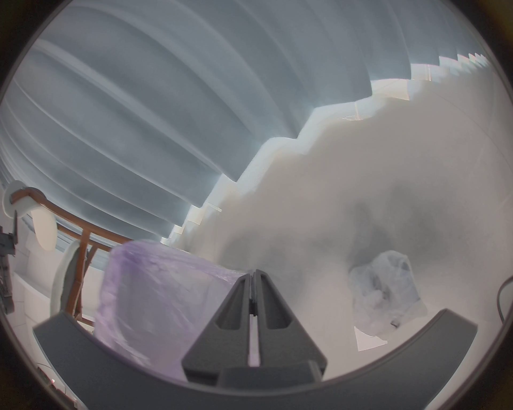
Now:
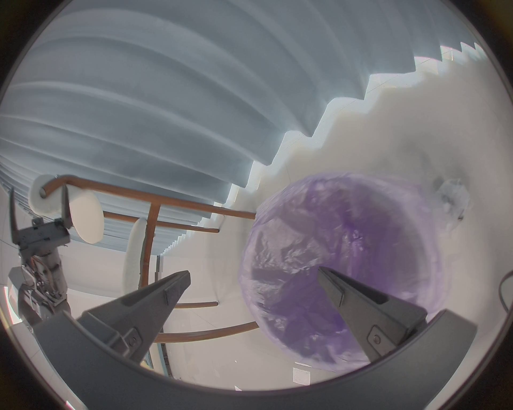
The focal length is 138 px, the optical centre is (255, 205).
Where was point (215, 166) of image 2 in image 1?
[151, 202]
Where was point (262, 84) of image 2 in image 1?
[171, 129]
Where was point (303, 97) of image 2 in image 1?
[225, 140]
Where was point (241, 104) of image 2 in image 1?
[169, 145]
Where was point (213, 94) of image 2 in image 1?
[143, 134]
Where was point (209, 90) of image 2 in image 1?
[140, 130]
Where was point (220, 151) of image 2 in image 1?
[157, 188]
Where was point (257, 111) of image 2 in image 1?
[187, 152]
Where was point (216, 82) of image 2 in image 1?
[147, 123]
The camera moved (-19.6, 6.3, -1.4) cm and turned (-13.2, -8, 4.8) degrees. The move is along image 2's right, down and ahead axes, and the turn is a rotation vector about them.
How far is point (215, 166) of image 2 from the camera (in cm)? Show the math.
Same point in image 1: (151, 202)
Lens distortion: too large to triangulate
Estimated depth: about 53.4 cm
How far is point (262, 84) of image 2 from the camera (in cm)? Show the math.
Same point in image 1: (171, 129)
Lens distortion: too large to triangulate
Estimated depth: about 26.4 cm
